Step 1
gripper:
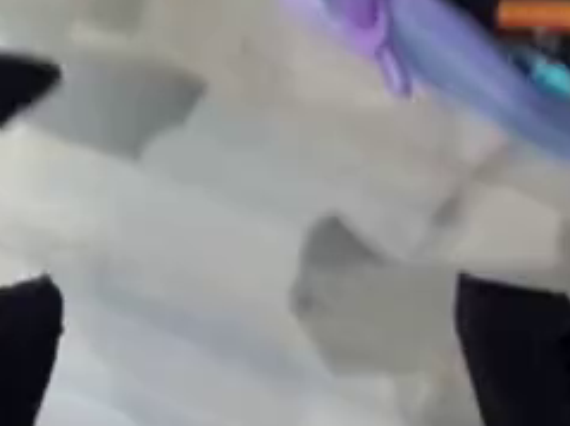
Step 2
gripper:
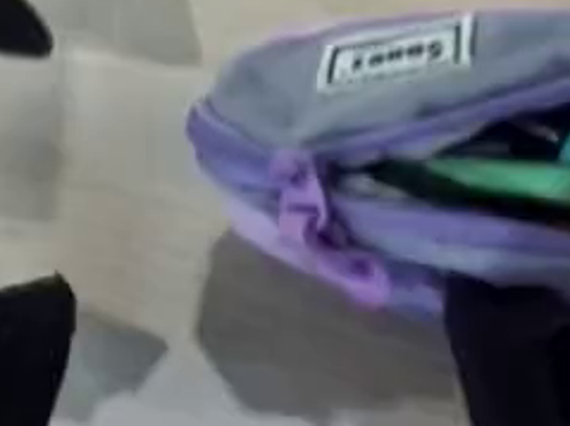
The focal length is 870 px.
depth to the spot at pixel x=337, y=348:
288 millimeters
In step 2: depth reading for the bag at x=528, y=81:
195 millimeters
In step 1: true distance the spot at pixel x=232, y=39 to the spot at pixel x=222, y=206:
75 millimeters
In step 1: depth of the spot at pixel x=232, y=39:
389 millimeters
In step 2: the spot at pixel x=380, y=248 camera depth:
186 millimeters
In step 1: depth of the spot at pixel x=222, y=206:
398 millimeters
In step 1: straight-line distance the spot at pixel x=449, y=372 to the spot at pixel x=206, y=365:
112 millimeters
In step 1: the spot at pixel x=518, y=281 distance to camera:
363 millimeters
